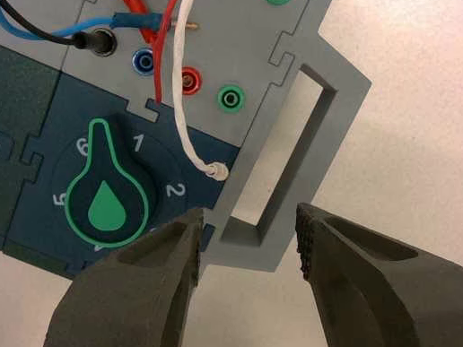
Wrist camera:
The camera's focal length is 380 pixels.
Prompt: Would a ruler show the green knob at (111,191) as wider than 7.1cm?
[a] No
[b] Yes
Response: a

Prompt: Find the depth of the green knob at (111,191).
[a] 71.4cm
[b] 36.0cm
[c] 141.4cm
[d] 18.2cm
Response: d

